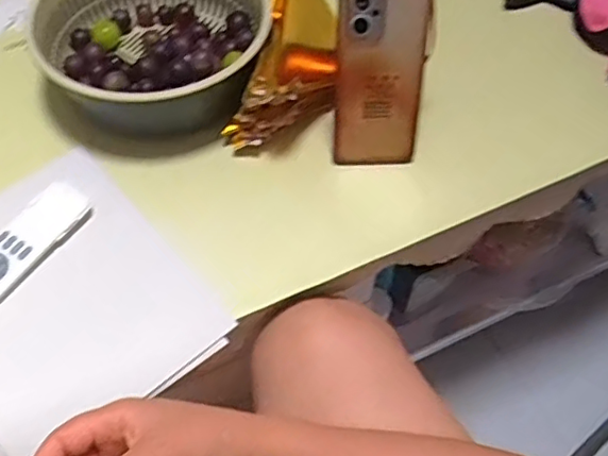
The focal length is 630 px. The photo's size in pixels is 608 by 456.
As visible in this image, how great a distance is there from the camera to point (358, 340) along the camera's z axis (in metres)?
0.520

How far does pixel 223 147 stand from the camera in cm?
59.3

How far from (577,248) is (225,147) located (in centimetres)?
60.0

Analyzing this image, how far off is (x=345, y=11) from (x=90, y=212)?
276mm

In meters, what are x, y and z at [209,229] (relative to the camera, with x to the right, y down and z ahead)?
(-0.093, 0.001, 0.624)

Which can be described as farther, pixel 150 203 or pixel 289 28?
pixel 289 28

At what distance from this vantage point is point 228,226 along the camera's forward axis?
626 mm

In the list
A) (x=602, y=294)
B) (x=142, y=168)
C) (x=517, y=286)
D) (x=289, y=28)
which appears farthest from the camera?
(x=602, y=294)

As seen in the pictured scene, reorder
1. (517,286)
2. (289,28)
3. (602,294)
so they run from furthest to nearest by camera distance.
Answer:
(602,294) → (517,286) → (289,28)

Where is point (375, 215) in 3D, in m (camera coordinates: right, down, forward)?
(0.071, -0.012, 0.630)

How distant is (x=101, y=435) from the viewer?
39.5cm

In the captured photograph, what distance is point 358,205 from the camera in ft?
2.040

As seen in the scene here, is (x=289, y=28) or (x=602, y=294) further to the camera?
(x=602, y=294)

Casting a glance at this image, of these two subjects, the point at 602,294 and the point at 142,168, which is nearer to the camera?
the point at 142,168

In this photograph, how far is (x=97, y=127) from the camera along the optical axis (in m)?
0.593

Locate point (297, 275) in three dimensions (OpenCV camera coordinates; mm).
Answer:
(-8, 50, 656)

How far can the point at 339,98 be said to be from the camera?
1.843ft

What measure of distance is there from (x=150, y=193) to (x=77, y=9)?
218mm

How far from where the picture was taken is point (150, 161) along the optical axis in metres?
0.598

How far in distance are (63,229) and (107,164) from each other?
88mm

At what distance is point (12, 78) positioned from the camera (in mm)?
642

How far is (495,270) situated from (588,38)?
34.5cm

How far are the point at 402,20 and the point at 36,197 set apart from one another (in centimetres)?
34.4
